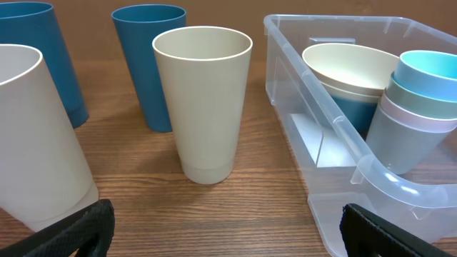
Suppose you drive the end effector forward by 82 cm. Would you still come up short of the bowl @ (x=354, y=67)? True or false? False
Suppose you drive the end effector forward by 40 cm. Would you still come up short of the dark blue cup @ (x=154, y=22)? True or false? False
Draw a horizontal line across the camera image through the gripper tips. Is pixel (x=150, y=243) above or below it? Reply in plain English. In the camera image, pixel (x=150, y=243) is below the gripper tips.
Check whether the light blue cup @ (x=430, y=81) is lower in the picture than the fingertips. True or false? False.
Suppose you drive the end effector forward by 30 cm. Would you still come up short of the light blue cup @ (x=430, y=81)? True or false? False
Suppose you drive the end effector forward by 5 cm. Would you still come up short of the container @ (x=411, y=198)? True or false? False
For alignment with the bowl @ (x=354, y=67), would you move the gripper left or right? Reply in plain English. From the hand's current position, the bowl @ (x=354, y=67) is to the right.
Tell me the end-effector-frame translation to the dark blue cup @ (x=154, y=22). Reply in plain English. Using the gripper's own axes, the move from the fingertips to the dark blue cup @ (x=154, y=22) is 82 mm to the left, 66 mm up and 208 mm forward.
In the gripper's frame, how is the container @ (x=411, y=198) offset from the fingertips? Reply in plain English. Using the gripper's own axes, the move from the fingertips to the container @ (x=411, y=198) is 104 mm to the right, 20 mm down and 29 mm forward.
